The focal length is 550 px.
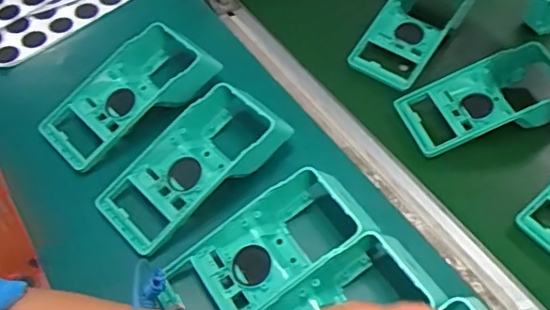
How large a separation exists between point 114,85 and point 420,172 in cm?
34.2

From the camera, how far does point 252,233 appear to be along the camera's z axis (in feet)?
1.60

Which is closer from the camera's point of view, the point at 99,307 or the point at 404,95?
the point at 99,307

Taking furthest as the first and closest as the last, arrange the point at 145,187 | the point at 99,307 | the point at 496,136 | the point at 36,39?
the point at 36,39 > the point at 496,136 > the point at 145,187 > the point at 99,307

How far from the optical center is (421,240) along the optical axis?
51.6cm

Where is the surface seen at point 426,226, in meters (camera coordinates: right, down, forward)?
(0.143, 0.068, 0.524)

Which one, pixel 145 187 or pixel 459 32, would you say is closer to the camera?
pixel 145 187

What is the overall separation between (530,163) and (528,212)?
84mm

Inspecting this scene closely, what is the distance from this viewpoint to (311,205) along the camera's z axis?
1.753 feet

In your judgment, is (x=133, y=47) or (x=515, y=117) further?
(x=133, y=47)

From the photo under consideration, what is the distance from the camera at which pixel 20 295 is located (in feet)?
1.24

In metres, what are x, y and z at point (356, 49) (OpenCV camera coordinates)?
(0.096, -0.125, 0.658)

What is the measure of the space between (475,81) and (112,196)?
40.4 cm

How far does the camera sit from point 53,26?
0.71m

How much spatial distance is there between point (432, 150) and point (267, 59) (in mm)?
232

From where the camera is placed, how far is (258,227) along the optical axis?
0.49 meters

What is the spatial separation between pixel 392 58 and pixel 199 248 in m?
0.34

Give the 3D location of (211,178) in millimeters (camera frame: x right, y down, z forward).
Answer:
(-60, 22, 524)

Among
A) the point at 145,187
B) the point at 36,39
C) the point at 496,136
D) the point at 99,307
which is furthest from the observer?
the point at 36,39

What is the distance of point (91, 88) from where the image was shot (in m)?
0.61

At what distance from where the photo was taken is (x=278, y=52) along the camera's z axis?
69.9 cm

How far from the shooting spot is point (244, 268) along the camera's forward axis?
18.89 inches

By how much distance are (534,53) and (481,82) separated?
0.07m
